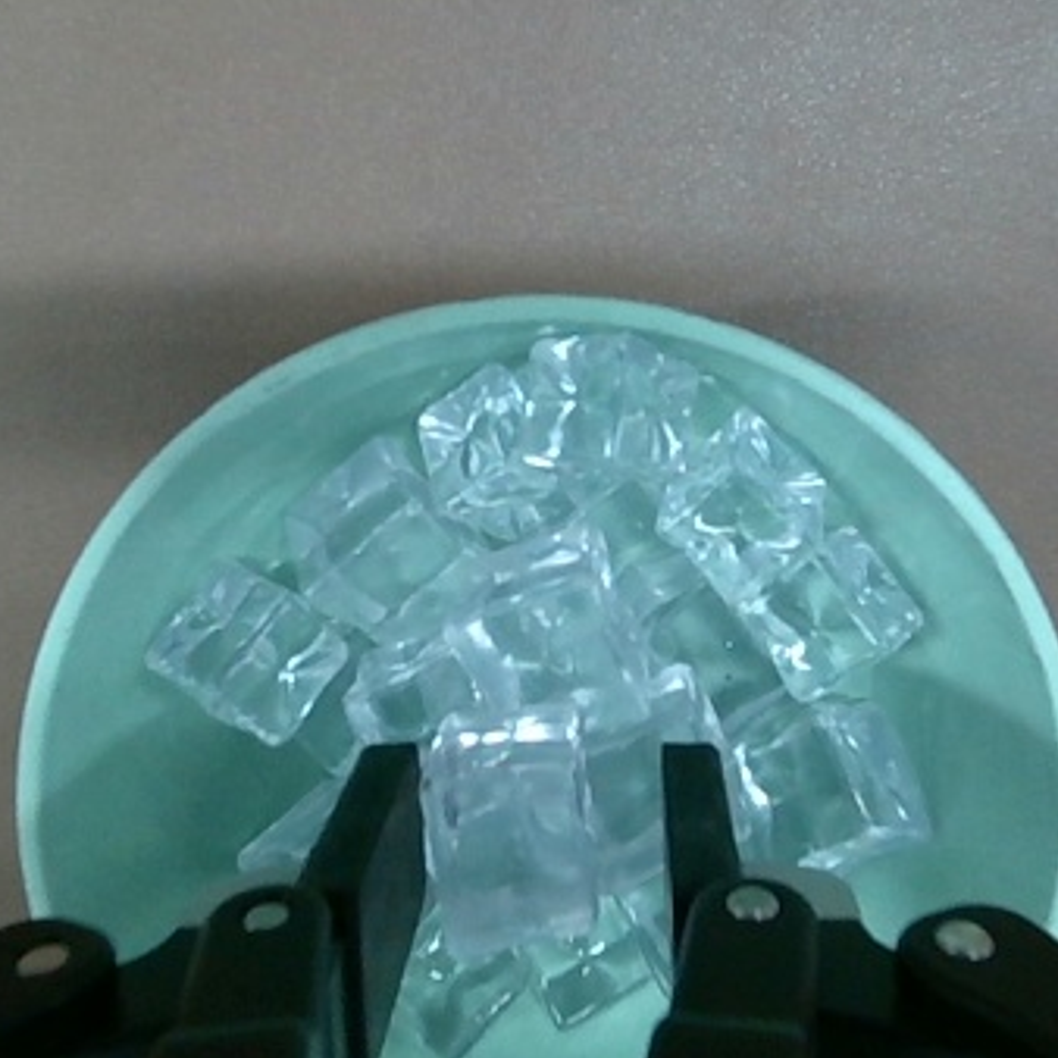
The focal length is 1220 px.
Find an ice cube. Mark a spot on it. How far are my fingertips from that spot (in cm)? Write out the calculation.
Where the fingertips would meet: at (537, 812), depth ≈ 16.4 cm
Ice cube: at (245, 646), depth ≈ 17.0 cm
Ahead = object depth - fingertip depth = 17.0 - 16.4 = 0.6 cm
Right of the fingertips ≈ -4.2 cm
Down from the fingertips ≈ -2.1 cm
Distance = √(ahead² + right² + down²) = √(0.6² + (-4.2)² + (-2.1)²) = 4.7 cm
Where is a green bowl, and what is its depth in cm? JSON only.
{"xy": [142, 796], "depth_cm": 16.8}
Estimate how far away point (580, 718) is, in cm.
17.1
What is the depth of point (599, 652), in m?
0.17
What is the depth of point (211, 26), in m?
0.19
